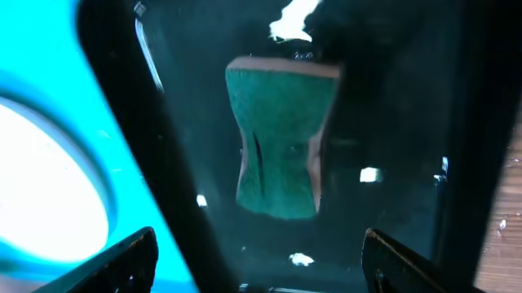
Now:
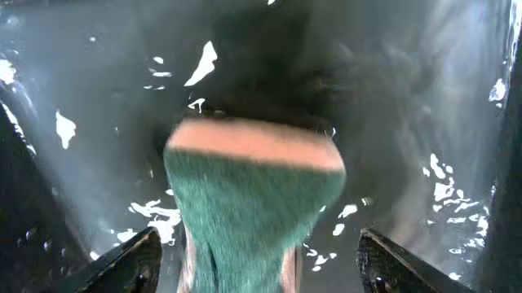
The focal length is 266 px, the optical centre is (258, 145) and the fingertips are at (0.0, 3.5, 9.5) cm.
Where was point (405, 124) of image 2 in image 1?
[394, 70]
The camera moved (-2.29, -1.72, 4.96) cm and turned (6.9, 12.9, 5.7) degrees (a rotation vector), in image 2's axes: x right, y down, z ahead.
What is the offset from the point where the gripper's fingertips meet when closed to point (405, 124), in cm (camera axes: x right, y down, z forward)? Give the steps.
Same point in image 1: (394, 70)
Lens distortion: small
Without the rotation = (394, 70) rotated by (-6.9, -12.9, -5.7) degrees = (317, 99)
Disparity in x = 317 − 405 = -88 px
Pixels from centre = 317 − 258 = 59 px
Depth = (focal length × move right − pixels from centre × move ahead) ÷ disparity = (266 × (-2.29) − 59 × 4.96) ÷ (-88) = (-609.14 − 292.64) ÷ (-88) = -901.78 ÷ (-88) = 10.2 cm
Right of the camera = (x − centre x) × depth ÷ focal length = (405 − 258) × 10.2 ÷ 266 = 5.6 cm
Down from the camera = (y − centre y) × depth ÷ focal length = (124 − 145) × 10.2 ÷ 266 = -0.8 cm
From the fingertips = (right, down, depth) − fingertips = (5.6, -0.8, 10.2) − (0.0, 3.5, 9.5) = (5.6, -4.3, 0.7) cm
Between the fingers? no
